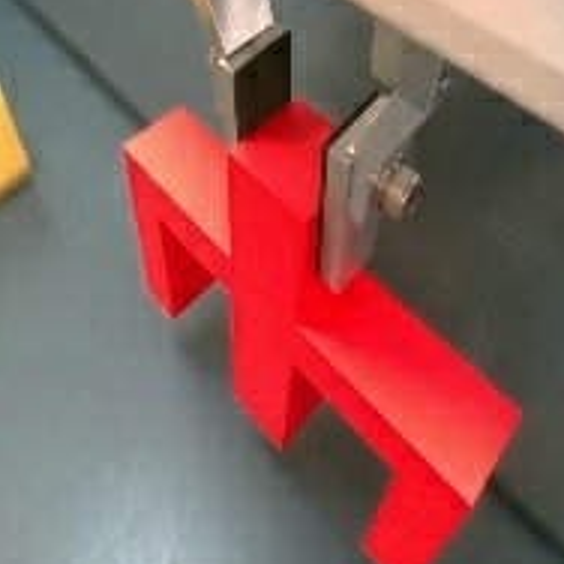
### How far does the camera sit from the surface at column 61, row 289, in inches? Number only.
11.1

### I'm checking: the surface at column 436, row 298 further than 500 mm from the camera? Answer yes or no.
No

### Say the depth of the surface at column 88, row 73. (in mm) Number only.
380

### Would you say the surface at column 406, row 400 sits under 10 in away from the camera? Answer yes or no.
Yes

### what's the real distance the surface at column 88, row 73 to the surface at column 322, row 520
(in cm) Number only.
31.8

